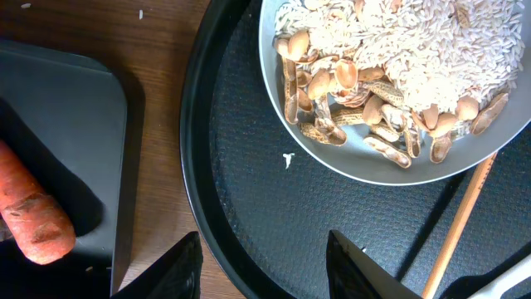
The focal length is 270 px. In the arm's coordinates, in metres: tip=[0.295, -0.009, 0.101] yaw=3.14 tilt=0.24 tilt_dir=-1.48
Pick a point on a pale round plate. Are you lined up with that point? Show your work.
Pale round plate: pixel (333, 162)
Where the gripper would land: (268, 164)
Error right in the picture ≈ 0.045 m
Error up in the picture ≈ 0.006 m
Picture right, in the arm's axes = (cos(yaw), sin(yaw)) = (cos(3.14), sin(3.14)) = (-1.000, 0.002)
Picture up, in the arm's axes = (-sin(yaw), cos(yaw)) = (-0.002, -1.000)
Move = error right · picture right + error up · picture up = 0.045 · (-1.000, 0.002) + 0.006 · (-0.002, -1.000) = (-0.045, -0.006) m
Goal = tip + move = (0.295, -0.009) + (-0.045, -0.006) = (0.250, -0.015) m
Length of the move = √((-0.045)² + (-0.006)²) = 0.045 m
Lined up (within 0.02 m)? 0.045 ≥ 0.02, so no
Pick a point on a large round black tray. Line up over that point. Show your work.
Large round black tray: pixel (249, 208)
Where the gripper would land: (268, 164)
Error right in the picture ≈ -0.015 m
Error up in the picture ≈ -0.037 m
Picture right, in the arm's axes = (cos(yaw), sin(yaw)) = (cos(3.14), sin(3.14)) = (-1.000, 0.002)
Picture up, in the arm's axes = (-sin(yaw), cos(yaw)) = (-0.002, -1.000)
Move = error right · picture right + error up · picture up = -0.015 · (-1.000, 0.002) + (-0.037) · (-0.002, -1.000) = (0.015, 0.037) m
Goal = tip + move = (0.295, -0.009) + (0.015, 0.037) = (0.310, 0.028) m
Length of the move = √(0.015² + 0.037²) = 0.040 m
Lined up already (within 0.02 m)? 0.040 ≥ 0.02, so no
